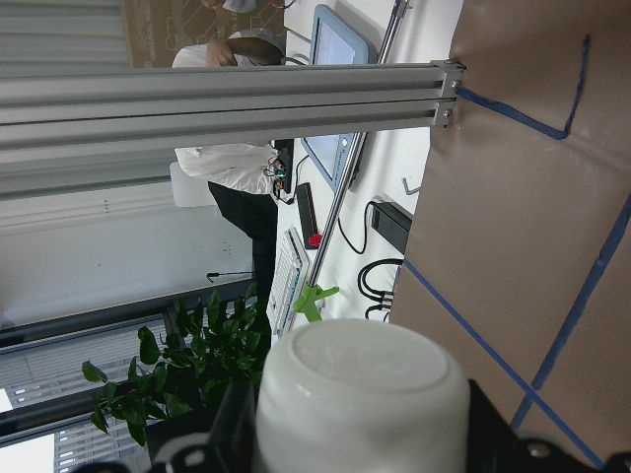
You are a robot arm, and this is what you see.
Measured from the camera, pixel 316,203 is 1071 millimeters away.
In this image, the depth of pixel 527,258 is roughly 446 millimeters.
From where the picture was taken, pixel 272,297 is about 1472 millimeters away.
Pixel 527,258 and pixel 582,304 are 65 millimeters apart.
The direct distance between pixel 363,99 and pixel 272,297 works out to 1097 millimeters.
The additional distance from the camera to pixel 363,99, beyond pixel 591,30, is 89 millimeters.
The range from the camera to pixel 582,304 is 400 millimeters.
